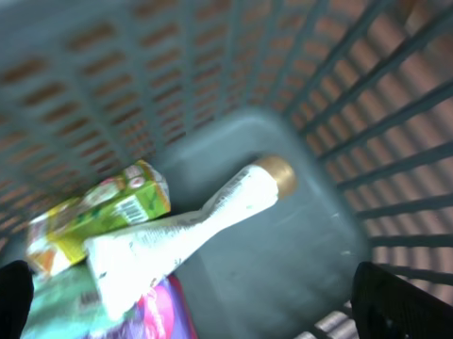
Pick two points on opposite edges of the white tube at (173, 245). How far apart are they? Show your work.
True span ≈ 20.7 cm
Edges: (96, 281), (294, 190)
Apparent span = √((294 − 96)² + (281 − 190)²) = 218 px
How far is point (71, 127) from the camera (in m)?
0.203
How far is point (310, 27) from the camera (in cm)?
23.0
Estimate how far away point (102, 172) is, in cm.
29.1
